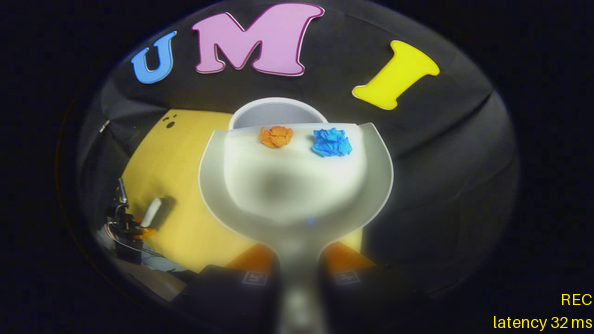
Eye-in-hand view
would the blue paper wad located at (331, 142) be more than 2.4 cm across Yep.
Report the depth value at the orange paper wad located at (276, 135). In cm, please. The orange paper wad located at (276, 135) has a depth from the camera of 17.8 cm.
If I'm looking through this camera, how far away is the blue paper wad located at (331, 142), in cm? In this image, the depth of the blue paper wad located at (331, 142) is roughly 17.1 cm.
